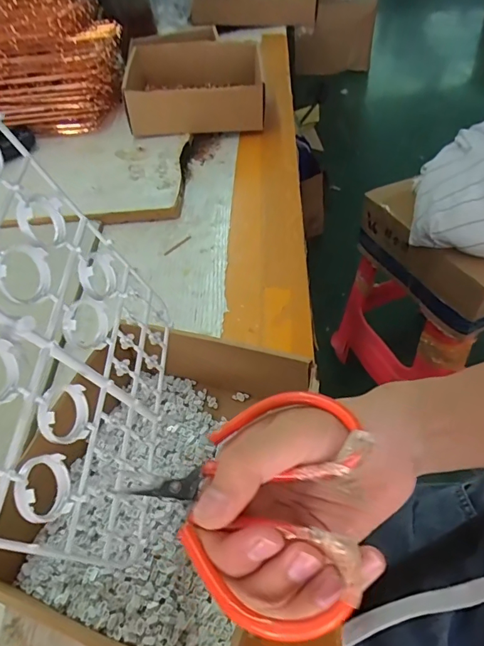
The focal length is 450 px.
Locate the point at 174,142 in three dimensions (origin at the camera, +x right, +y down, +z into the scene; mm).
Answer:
(-105, -281, 706)

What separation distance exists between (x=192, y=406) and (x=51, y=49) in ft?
2.122

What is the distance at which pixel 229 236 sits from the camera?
1.814 feet

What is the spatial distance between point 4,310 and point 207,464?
0.111m

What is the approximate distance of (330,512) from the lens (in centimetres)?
21.8

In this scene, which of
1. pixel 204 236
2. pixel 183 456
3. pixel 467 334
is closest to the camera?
pixel 183 456

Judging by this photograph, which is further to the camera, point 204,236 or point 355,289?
point 355,289

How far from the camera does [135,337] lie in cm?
27.8

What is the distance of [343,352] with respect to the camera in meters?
1.253

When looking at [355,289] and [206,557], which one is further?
[355,289]

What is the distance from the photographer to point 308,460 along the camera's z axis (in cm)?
19.1

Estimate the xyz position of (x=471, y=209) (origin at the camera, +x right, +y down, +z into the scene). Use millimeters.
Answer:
(364, -180, 720)

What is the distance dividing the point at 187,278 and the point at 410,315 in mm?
898

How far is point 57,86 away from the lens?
73.0 cm

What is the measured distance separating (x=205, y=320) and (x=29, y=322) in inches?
11.14

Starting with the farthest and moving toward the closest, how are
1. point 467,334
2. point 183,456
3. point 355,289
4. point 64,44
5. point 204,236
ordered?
point 355,289
point 467,334
point 64,44
point 204,236
point 183,456

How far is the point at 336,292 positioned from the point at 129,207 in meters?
0.983

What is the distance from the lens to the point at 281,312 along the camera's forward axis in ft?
1.531

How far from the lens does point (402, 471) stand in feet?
0.742

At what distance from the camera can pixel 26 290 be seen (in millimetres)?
206

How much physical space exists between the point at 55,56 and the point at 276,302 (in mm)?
575

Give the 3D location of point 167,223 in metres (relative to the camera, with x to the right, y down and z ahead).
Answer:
(-0.098, -0.130, 0.593)

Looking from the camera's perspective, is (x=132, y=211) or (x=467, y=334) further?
(x=467, y=334)
